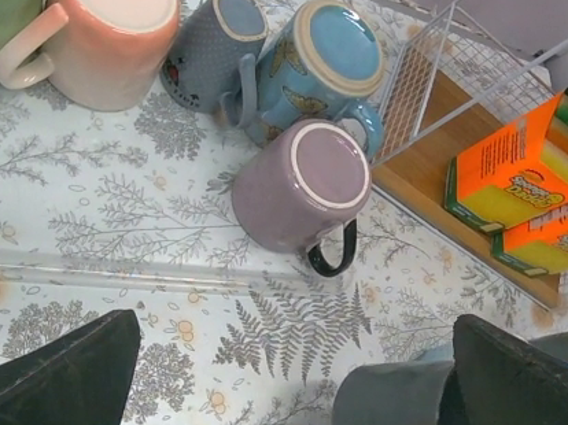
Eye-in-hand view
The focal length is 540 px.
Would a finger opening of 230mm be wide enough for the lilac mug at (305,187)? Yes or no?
yes

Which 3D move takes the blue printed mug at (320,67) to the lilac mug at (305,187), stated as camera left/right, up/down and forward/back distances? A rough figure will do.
left: 11mm / down: 87mm / back: 2mm

